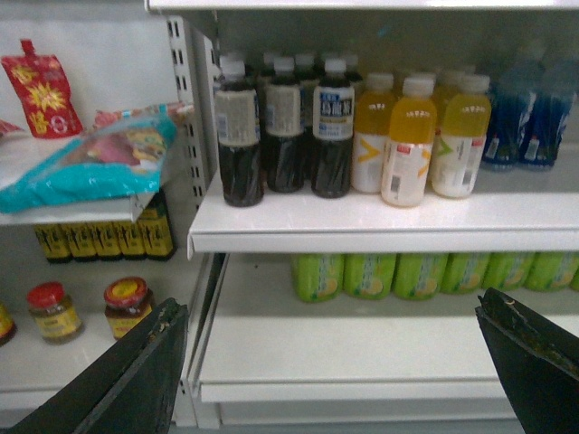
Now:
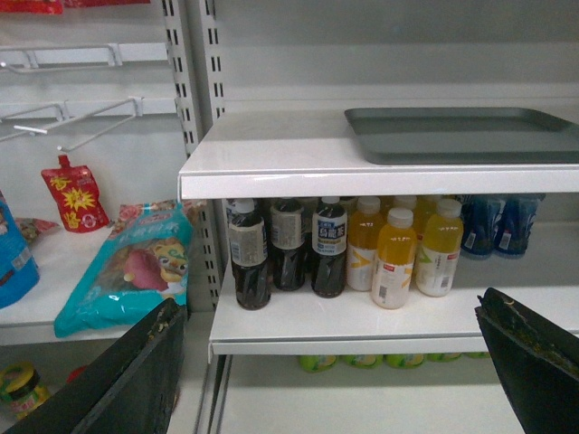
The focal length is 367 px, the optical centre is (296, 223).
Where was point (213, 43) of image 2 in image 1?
out of view
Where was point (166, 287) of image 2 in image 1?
[139, 164]
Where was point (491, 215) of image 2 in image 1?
[518, 114]
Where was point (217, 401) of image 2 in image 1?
[203, 329]
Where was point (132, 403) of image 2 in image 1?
on the gripper
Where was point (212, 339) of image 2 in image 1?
[192, 231]
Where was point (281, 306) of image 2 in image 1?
[276, 205]
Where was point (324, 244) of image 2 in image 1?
[327, 124]
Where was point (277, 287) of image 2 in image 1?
[271, 189]
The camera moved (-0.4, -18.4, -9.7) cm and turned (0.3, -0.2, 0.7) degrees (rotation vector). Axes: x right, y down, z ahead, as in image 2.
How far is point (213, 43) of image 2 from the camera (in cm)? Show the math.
Match in image 1: out of view, so can't triangulate
Depth ≈ 71.5 cm
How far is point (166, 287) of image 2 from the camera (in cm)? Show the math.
Match in image 1: (139, 164)
Lens distortion: small
Without the rotation = (139, 164) rotated by (-0.3, 0.2, -0.7) degrees = (140, 168)
Shift in y = 168 - 287 = -119 px
Pixels from centre = 168 - 223 = -55 px
Depth = (focal length * move down - pixels from centre * move ahead) / shift = (367 * (-18.4) - (-55) * (-9.7)) / (-119) = (-6752.8 - 533.5) / (-119) = -7286.3 / (-119) = 61.2 cm
